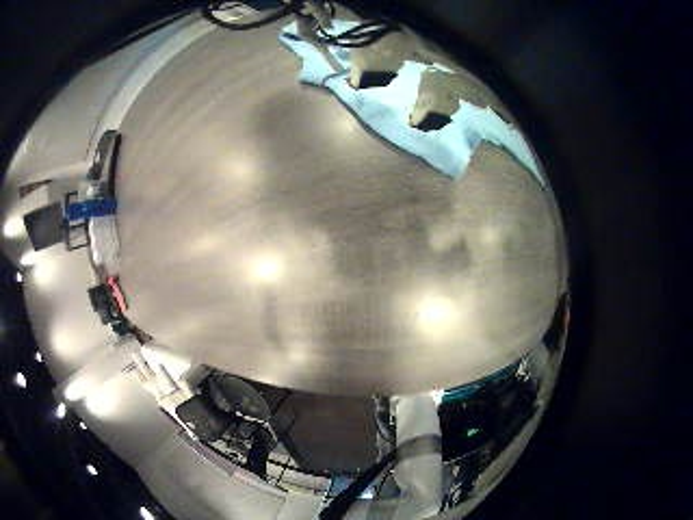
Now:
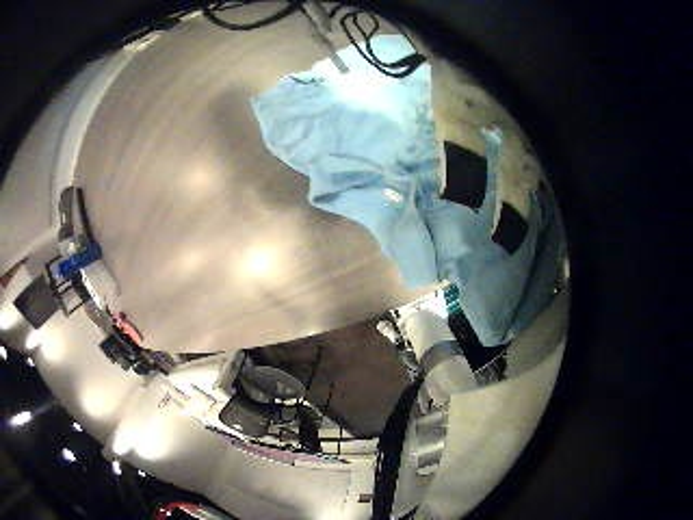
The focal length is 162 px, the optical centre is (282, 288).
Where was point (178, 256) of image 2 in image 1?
[187, 247]
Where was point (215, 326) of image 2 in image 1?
[201, 332]
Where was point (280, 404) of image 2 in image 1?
[240, 417]
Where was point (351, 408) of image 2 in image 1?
[308, 443]
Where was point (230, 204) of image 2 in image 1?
[264, 215]
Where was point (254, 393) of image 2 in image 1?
[218, 396]
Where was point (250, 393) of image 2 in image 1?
[214, 394]
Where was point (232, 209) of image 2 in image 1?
[265, 221]
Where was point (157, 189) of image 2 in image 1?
[190, 166]
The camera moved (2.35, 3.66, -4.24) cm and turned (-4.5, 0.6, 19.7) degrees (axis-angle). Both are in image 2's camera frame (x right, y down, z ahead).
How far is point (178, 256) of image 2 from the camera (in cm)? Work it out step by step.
Same point in image 1: (187, 247)
Lens distortion: too large to triangulate
Depth ≈ 31.9 cm
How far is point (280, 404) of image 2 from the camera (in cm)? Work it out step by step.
Same point in image 1: (240, 417)
Lens distortion: too large to triangulate
Depth ≈ 125.2 cm
